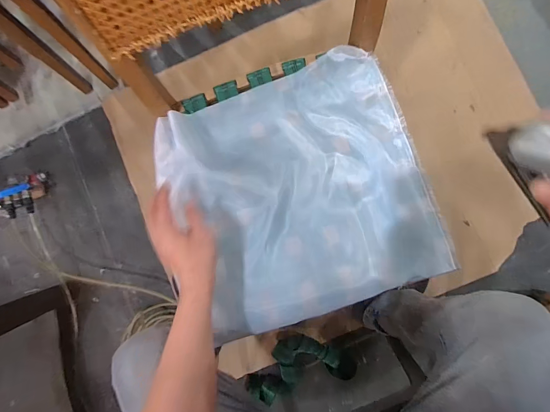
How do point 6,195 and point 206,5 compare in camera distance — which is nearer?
point 206,5

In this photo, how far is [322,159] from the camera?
0.578 m

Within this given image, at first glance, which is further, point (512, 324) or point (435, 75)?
point (435, 75)

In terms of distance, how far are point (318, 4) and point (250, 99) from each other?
0.643 meters

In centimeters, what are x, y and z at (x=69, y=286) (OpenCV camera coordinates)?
(-64.4, 25.2, 100.6)

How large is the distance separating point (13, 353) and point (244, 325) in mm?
993

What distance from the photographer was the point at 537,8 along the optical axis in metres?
1.010

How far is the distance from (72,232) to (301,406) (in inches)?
35.82

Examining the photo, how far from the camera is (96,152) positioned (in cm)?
107.9

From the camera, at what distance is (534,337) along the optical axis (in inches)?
18.06

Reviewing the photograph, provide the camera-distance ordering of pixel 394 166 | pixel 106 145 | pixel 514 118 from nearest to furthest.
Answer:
pixel 394 166 < pixel 514 118 < pixel 106 145

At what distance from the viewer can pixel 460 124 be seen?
0.987 meters

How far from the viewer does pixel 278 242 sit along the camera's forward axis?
1.892 feet

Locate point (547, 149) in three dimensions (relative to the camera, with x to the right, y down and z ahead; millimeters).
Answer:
(235, -49, 276)

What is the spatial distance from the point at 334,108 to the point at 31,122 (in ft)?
3.613

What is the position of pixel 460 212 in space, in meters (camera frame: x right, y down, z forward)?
(0.559, 0.019, 0.968)

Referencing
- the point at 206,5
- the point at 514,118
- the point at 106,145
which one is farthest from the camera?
the point at 106,145

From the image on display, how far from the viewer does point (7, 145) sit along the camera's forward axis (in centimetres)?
109.6

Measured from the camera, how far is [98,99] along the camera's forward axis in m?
1.120

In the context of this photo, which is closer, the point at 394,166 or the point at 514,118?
the point at 394,166

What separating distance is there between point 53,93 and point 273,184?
39.65 inches

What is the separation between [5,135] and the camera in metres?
1.126

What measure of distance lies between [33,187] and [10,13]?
0.494m
